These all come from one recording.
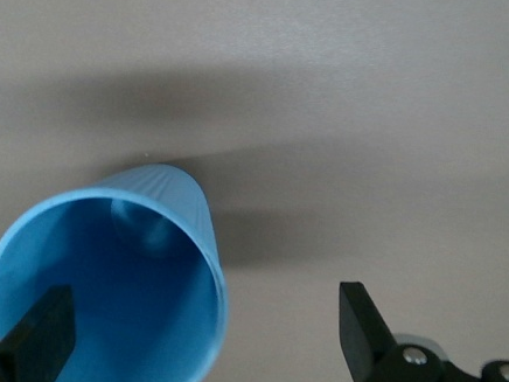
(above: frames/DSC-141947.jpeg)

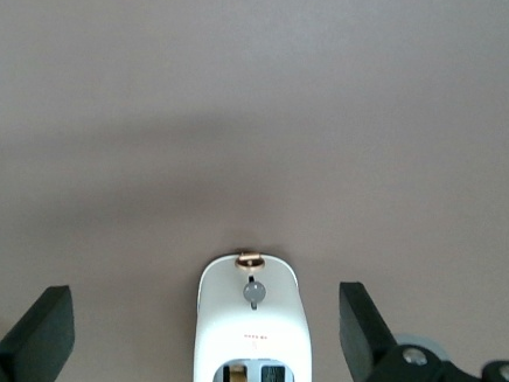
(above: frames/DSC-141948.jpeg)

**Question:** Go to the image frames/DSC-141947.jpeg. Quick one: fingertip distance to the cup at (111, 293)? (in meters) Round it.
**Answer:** 0.08

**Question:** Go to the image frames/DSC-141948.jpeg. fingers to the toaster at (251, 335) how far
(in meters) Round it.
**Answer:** 0.36

